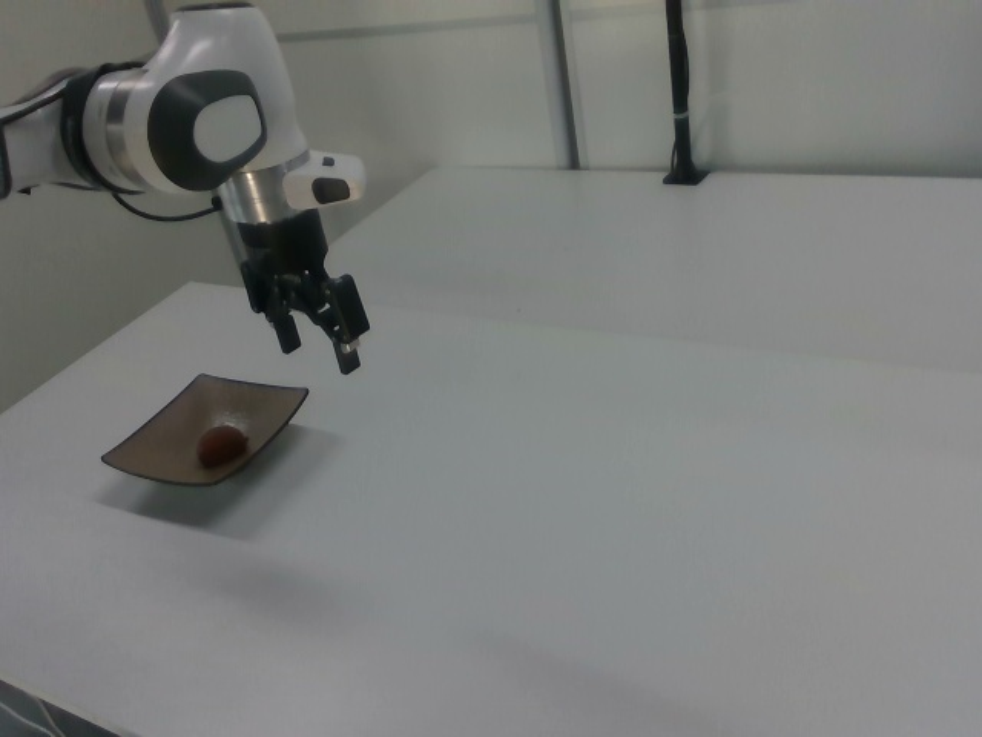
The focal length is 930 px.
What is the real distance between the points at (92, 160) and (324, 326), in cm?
25.2
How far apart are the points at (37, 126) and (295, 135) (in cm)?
20.3
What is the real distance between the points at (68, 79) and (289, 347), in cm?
33.0
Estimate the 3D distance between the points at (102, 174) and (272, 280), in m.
0.205
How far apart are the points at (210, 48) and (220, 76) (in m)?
0.024
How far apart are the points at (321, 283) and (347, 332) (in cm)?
5.2
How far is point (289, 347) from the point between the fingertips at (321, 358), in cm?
4.4
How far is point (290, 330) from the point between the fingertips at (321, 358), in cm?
4.8
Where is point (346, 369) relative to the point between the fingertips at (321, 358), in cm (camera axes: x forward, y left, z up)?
-3.8, -3.1, -1.1
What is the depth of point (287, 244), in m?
0.844
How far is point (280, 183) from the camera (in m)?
0.810
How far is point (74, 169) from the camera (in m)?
0.751
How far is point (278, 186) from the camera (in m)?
0.811
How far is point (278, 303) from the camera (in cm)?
91.8
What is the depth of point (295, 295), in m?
0.880
